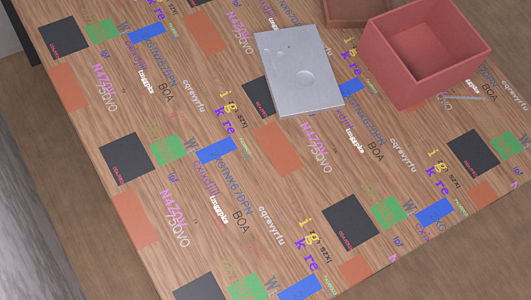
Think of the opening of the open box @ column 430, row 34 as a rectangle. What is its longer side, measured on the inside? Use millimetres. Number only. 148
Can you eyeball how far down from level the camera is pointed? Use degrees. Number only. 64
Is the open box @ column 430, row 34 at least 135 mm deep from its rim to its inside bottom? No
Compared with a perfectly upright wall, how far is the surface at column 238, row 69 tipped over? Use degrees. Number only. 90
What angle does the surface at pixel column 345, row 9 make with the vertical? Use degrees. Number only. 90
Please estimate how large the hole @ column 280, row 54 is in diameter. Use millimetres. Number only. 14
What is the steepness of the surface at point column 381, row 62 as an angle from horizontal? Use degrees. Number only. 90
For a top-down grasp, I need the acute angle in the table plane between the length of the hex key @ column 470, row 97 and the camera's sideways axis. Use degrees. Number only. 1
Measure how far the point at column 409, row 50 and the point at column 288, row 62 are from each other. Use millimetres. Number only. 225
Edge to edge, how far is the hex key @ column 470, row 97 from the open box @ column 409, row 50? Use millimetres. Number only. 6
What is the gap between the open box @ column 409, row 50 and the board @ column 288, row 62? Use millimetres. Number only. 58
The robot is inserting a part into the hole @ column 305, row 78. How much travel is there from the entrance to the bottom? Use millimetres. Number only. 6
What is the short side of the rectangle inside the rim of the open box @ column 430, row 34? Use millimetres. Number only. 129
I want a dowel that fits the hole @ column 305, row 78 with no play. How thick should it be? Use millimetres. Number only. 33
